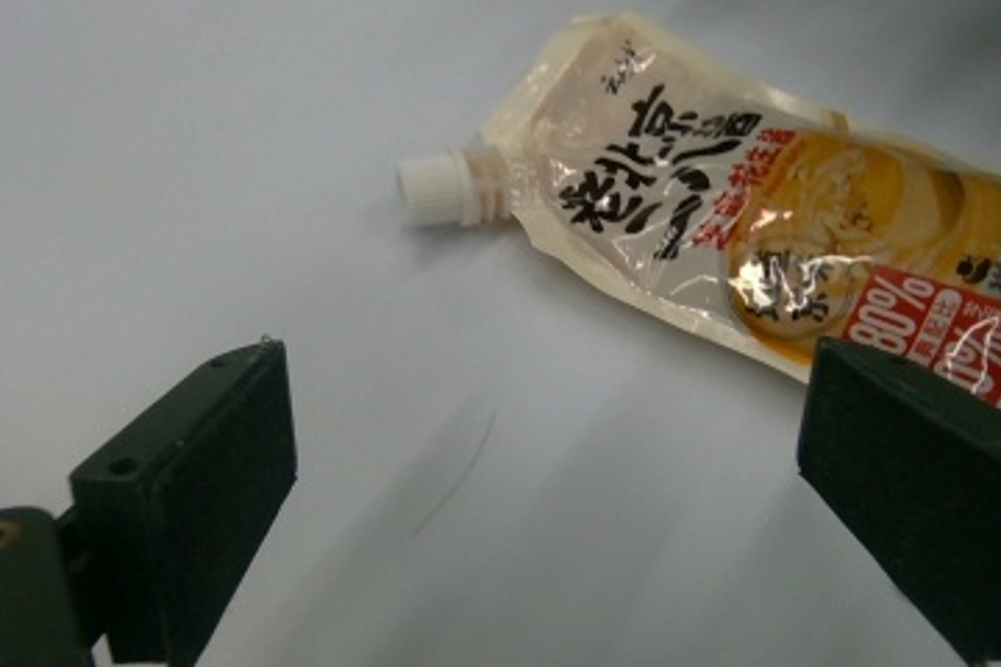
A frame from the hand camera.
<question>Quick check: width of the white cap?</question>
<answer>Just about 1.8 centimeters.</answer>
